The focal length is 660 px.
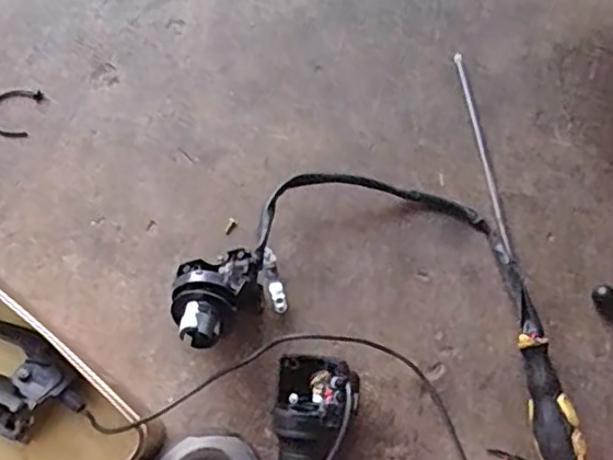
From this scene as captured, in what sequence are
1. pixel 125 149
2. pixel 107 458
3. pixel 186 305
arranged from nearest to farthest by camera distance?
pixel 186 305
pixel 107 458
pixel 125 149

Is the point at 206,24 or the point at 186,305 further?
the point at 206,24

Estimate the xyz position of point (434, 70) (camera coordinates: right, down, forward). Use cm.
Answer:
(10.6, -13.3, 54.7)

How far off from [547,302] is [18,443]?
413 millimetres

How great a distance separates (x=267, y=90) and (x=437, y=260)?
19.8 cm

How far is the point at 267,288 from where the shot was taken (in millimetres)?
504

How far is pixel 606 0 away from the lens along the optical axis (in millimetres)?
559

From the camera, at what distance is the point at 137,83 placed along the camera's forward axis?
553 mm

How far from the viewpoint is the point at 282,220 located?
0.521 metres

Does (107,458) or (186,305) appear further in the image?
(107,458)

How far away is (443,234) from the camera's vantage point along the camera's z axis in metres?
0.514

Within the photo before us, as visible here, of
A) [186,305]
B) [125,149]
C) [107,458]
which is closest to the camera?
[186,305]

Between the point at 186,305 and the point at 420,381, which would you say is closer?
the point at 186,305

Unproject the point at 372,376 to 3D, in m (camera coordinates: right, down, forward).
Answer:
(0.050, 0.111, 0.495)

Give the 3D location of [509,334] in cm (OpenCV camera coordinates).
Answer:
(15.6, 8.0, 49.9)

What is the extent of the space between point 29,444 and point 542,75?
1.631ft

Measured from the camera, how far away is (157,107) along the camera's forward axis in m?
0.546

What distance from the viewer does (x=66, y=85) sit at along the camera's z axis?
0.558 m

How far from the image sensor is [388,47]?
55.3 centimetres

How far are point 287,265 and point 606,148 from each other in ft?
0.906

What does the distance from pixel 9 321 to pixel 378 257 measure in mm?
280

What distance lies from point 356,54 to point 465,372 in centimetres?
27.4

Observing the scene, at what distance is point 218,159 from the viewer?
535 mm
